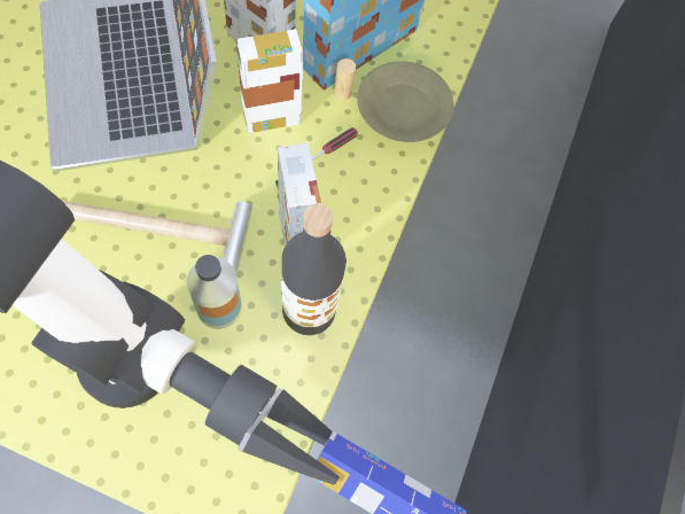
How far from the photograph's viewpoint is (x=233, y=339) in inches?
37.36

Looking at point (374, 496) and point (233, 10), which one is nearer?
point (374, 496)

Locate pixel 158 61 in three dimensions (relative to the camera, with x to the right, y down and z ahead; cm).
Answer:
(-29.8, -31.8, 110.2)

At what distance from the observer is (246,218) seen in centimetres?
99.5

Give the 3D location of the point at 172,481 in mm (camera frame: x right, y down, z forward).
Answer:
(-216, 285, 872)

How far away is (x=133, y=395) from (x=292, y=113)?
47.8 centimetres

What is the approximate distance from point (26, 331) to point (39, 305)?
33.9 centimetres

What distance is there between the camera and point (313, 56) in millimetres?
1074

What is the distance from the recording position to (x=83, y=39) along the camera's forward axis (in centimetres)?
110.9

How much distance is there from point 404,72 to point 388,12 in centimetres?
10.6

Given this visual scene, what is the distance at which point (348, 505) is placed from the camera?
167.7cm

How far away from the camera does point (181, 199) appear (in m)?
1.025

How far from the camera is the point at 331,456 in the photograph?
0.762 meters

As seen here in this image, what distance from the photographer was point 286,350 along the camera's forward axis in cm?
94.8

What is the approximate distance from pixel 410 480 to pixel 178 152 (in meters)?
0.592
